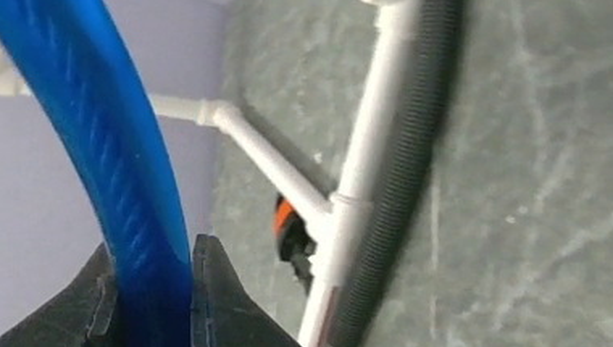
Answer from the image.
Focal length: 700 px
farther from lens, the surface at (536, 160) or the surface at (178, 0): the surface at (178, 0)
closest between the surface at (171, 284) and the surface at (384, 70): the surface at (171, 284)
sensor-to-surface at (210, 278) distance: 110mm
camera range to the surface at (478, 21): 456mm
depth of the surface at (199, 305): 99mm
dist the surface at (210, 278) to the surface at (178, 0): 921mm
